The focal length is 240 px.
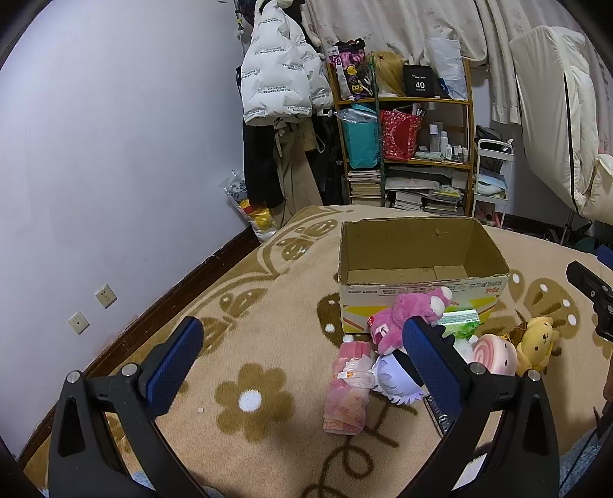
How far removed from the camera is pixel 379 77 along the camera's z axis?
88.9cm

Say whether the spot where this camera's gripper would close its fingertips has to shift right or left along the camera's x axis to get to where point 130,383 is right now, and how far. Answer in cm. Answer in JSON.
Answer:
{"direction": "left", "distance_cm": 5.7}

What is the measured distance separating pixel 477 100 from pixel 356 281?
4.304 ft

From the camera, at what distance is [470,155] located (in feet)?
2.851

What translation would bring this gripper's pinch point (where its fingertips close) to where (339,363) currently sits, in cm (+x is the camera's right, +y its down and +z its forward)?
(4.9, 11.7, 15.9)

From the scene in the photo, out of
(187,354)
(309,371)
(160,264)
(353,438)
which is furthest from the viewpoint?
(160,264)

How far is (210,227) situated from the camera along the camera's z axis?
1.258 meters

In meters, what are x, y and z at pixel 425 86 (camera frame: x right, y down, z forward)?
(0.568, -0.760, 0.795)

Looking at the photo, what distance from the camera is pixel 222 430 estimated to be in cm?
23.1

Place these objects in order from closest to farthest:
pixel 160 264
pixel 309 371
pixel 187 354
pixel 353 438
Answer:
pixel 187 354
pixel 353 438
pixel 309 371
pixel 160 264

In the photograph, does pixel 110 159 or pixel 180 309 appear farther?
pixel 180 309

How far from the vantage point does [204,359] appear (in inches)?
13.05

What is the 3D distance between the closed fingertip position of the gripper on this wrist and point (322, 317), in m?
0.258

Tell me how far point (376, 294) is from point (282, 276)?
0.242 meters

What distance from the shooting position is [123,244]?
2.807 feet

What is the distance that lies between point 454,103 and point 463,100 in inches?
1.97

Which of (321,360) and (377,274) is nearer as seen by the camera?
(321,360)

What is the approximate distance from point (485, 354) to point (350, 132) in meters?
1.083

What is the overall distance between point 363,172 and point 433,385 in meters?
1.206

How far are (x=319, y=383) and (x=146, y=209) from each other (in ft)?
3.494

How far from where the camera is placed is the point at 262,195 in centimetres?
121.0

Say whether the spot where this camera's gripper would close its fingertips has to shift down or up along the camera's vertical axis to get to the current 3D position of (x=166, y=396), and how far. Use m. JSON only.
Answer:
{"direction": "down", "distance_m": 0.017}

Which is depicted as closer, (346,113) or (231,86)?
(346,113)

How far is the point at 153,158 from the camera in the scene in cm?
89.4

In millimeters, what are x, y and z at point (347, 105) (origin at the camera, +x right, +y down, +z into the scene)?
(224, -730, 1025)

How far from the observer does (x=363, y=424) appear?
211 millimetres

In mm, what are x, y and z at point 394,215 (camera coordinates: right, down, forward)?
(254, -96, 622)
